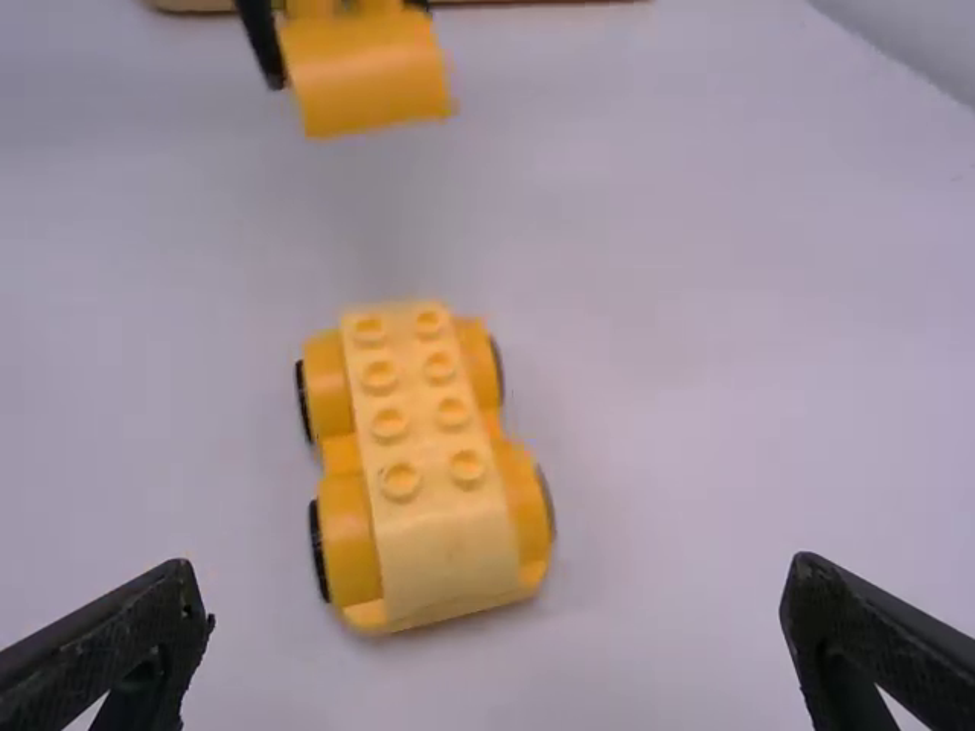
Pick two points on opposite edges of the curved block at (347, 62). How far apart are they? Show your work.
Real size ≈ 3.3 cm
Edge pixels: (286, 72), (441, 47)
Size in the image = √((441 − 286)² + (72 − 47)²) = 157 px
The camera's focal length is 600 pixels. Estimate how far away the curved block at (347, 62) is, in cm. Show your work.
Depth = focal length × real size ÷ size in the image = 600 × 3.3 ÷ 157 = 12.6 cm
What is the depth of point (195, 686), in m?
0.146
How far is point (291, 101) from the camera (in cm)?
32.4
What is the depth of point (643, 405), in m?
0.211
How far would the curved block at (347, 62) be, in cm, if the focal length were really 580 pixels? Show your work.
Depth = focal length × real size ÷ size in the image = 580 × 3.3 ÷ 157 = 12.2 cm
